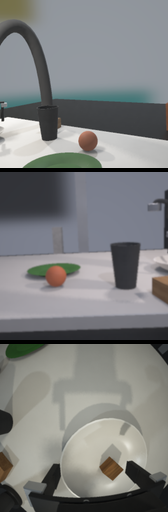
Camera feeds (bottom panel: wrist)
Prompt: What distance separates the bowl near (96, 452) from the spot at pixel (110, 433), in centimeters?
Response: I get 4.9 cm.

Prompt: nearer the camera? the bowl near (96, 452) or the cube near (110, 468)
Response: The cube, I think.

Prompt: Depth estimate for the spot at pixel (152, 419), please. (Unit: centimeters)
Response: 20.4 cm or so.

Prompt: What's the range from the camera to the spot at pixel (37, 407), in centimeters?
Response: Maybe 18.4 cm.

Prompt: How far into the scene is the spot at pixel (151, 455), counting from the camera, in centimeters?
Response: Looks like 20.4 cm.

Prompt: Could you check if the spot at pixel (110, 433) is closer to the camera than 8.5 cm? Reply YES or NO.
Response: NO

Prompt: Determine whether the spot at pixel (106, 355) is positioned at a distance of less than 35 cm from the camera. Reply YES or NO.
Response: YES

